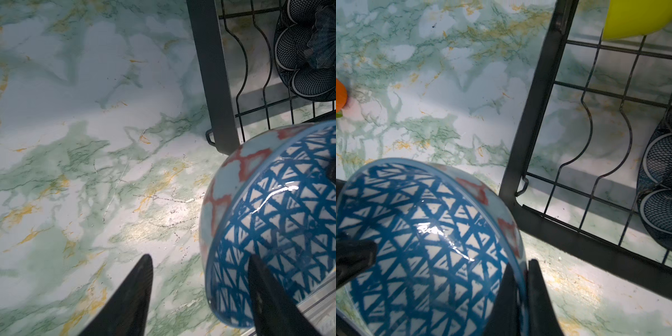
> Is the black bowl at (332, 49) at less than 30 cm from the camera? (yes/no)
yes
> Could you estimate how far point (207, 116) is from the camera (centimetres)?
21.3 cm
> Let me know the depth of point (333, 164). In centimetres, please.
10.6 cm
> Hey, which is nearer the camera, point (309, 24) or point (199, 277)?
point (309, 24)
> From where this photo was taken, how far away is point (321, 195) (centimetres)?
12.1 cm
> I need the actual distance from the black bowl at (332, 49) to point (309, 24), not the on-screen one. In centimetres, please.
3.8 cm
